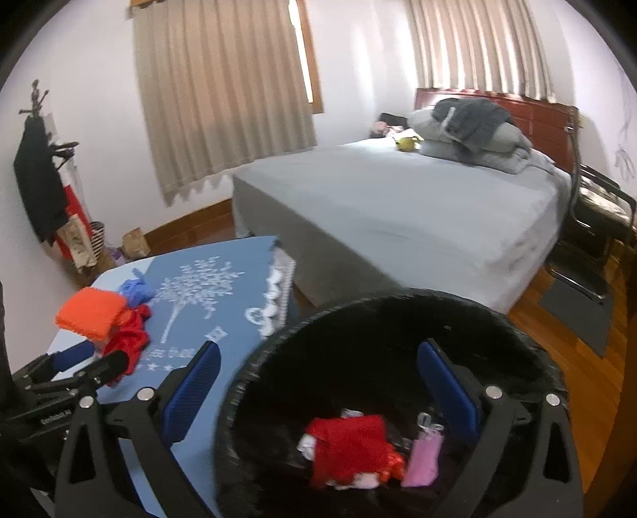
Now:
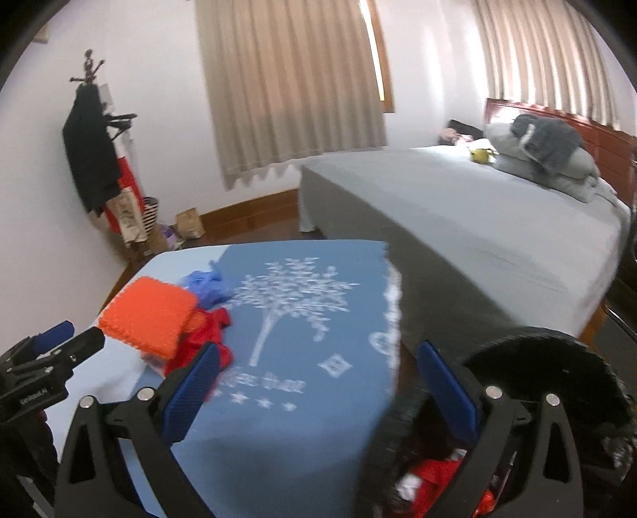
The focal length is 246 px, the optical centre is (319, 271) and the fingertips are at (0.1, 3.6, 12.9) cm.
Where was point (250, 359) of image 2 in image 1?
[161, 339]
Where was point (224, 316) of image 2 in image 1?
[145, 310]
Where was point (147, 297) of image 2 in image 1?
[88, 301]
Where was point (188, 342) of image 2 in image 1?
[119, 332]
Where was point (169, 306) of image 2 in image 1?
[103, 306]
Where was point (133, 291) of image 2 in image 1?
[77, 297]
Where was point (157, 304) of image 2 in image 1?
[95, 305]
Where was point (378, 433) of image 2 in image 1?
[234, 379]
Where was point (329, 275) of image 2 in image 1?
[224, 268]
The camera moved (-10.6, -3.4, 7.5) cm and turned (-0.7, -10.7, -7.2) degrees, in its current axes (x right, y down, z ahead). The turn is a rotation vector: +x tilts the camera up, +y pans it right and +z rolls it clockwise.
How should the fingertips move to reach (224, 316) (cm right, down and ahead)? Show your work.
Match in image 1: (145, 310)
Lens distortion: noticeable, but triangulation still works here
With the camera's turn undone = (145, 310) rotated by (0.7, 10.7, 7.2) degrees = (204, 286)
Disparity in y = 286 - 316 = -30 px
Pixels from centre = 286 - 271 = 15 px
Depth = (focal length · move down - pixels from centre · move ahead) / disparity = (246 · (-3.4) - 15 · 7.5) / (-30) = (-836.4 - 112.5) / (-30) = -948.9 / (-30) = 31.6 cm
Right of the camera ≈ -13.0 cm
Down from the camera ≈ 6.2 cm
Offset = (right, down, depth) - fingertips = (-13.0, 6.2, 31.6) - (0.1, 3.6, 12.9) = (-13.1, 2.6, 18.7) cm
Is that point where the fingertips would close? no
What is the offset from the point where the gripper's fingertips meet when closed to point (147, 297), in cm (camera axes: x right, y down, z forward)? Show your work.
Match in image 1: (88, 301)
Lens distortion: too large to triangulate
Estimated depth ≈ 25.1 cm
Right of the camera ≈ -21.5 cm
Down from the camera ≈ 3.2 cm
Offset = (right, down, depth) - fingertips = (-21.5, 3.2, 25.1) - (0.1, 3.6, 12.9) = (-21.6, -0.4, 12.2) cm
Is that point where the fingertips would close? no
